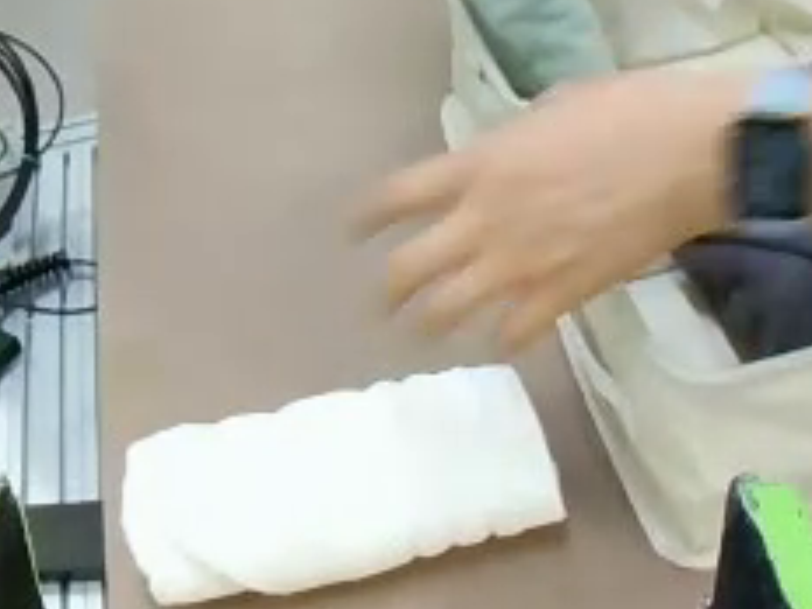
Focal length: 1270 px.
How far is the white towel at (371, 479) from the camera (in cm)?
63.1
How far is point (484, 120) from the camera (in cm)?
81.3
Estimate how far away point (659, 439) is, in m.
0.569
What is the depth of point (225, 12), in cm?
112.5
